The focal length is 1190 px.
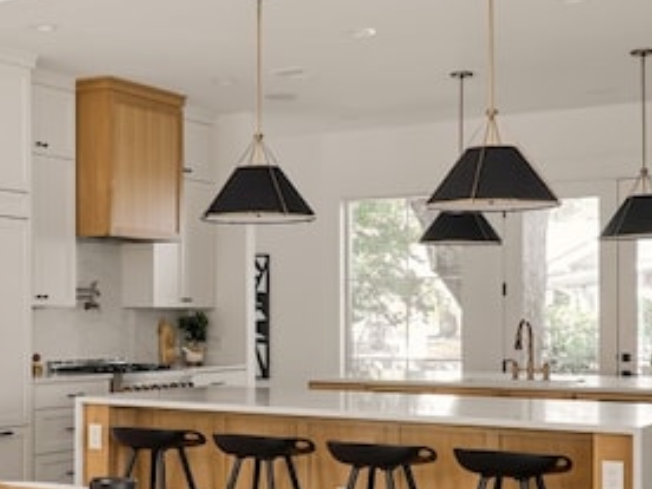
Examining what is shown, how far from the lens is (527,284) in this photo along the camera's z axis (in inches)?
376

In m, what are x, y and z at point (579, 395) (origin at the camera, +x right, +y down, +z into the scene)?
(1.39, 0.84, 6.78)

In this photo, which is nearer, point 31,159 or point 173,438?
point 173,438

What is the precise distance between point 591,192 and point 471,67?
6.74 feet

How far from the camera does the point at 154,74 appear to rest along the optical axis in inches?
299

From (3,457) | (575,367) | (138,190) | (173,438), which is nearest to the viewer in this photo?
(173,438)

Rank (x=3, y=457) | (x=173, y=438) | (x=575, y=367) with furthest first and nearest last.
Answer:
1. (x=575, y=367)
2. (x=3, y=457)
3. (x=173, y=438)

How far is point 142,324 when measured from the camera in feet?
28.5

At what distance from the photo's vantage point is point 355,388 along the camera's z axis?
736cm

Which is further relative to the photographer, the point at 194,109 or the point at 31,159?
the point at 194,109

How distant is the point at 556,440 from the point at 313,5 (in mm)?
2473

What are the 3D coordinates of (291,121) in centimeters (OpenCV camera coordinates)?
(-28, -98, 966)

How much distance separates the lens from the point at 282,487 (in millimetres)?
5583

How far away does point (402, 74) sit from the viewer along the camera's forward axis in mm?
7932

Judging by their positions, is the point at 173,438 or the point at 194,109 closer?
the point at 173,438

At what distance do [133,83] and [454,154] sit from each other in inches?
120

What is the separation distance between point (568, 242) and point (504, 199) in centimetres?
469

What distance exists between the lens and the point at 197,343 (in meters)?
8.88

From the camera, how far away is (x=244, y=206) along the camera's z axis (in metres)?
5.36

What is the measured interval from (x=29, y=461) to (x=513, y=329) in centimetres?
426

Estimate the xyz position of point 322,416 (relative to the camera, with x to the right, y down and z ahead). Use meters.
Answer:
(-0.02, 0.75, 5.20)

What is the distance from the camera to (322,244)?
34.1 feet

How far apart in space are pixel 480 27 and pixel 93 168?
2.59 meters
